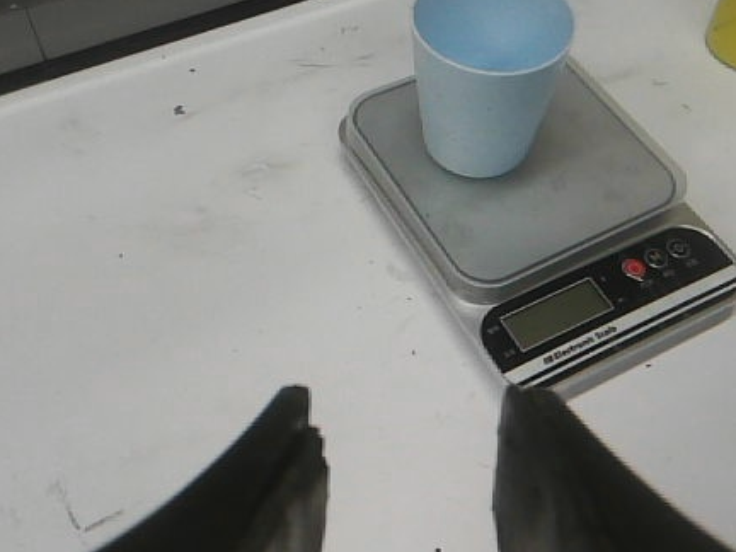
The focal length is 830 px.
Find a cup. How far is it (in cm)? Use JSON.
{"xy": [493, 29], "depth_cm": 42.2}
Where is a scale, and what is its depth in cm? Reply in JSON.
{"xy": [573, 263], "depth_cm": 42.0}
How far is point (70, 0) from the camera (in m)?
0.486
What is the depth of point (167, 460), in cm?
37.7
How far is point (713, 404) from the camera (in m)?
0.404
